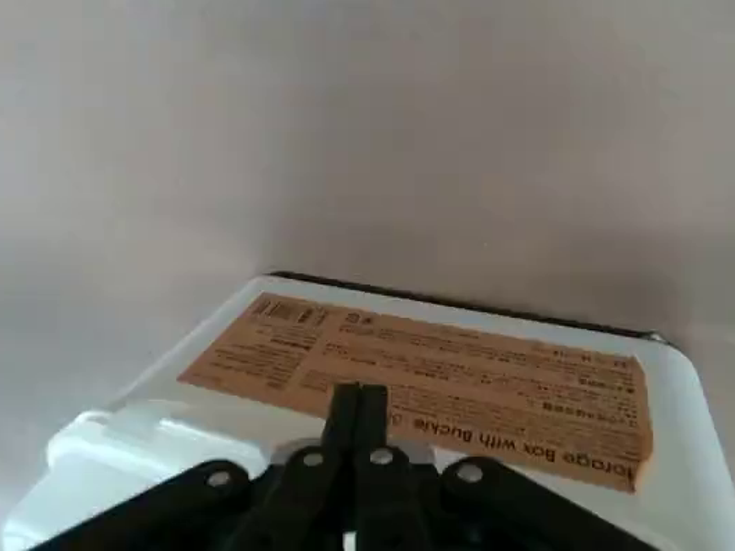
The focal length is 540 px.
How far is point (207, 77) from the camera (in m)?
0.226
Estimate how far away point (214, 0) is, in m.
0.210
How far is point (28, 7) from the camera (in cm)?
23.9
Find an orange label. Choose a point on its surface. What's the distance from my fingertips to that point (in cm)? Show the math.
Where the fingertips would meet: at (364, 408), depth ≈ 15.6 cm
Orange label: at (433, 368), depth ≈ 19.1 cm
Forward = object depth − fingertip depth = 19.1 − 15.6 = 3.5 cm
Right of the fingertips ≈ 2.2 cm
Down from the fingertips ≈ -0.2 cm
Total distance = √(forward² + right² + down²) = √(3.5² + 2.2² + (-0.2)²) = 4.1 cm
